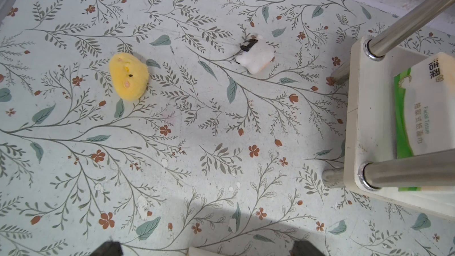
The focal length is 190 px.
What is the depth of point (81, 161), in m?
0.240
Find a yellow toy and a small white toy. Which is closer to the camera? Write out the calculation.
Yellow toy: pixel (129, 72), depth ≈ 24.4 cm
Small white toy: pixel (256, 56), depth ≈ 27.4 cm
Compare the depths: 24.4 < 27.4
Closer to the camera: yellow toy
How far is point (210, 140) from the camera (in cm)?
26.4
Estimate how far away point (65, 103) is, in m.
0.253
